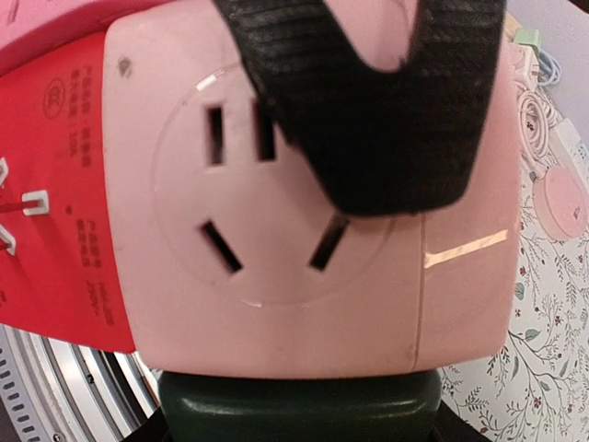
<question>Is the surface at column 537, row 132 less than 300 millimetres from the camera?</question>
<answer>no</answer>
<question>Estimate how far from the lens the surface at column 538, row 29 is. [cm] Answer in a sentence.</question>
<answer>In camera coordinates, the surface at column 538, row 29 has a depth of 36.7 centimetres.</answer>
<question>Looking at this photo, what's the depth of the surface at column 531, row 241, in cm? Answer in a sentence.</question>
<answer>The estimated depth of the surface at column 531, row 241 from the camera is 31.0 centimetres.</answer>
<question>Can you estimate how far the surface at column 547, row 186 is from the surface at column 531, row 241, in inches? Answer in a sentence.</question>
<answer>The surface at column 547, row 186 lies at a distance from the surface at column 531, row 241 of about 2.9 inches.</answer>
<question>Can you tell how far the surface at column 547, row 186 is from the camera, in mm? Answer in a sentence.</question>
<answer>The surface at column 547, row 186 sits 308 millimetres from the camera.</answer>
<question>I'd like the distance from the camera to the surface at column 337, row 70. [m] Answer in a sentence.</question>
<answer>The surface at column 337, row 70 has a depth from the camera of 0.036 metres.</answer>
